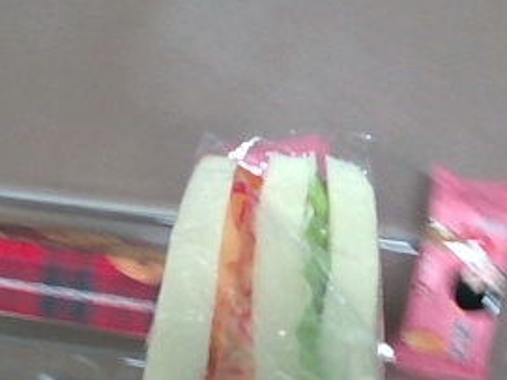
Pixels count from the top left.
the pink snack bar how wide approximately 53 mm
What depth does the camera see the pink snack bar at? approximately 411 mm
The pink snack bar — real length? approximately 118 mm
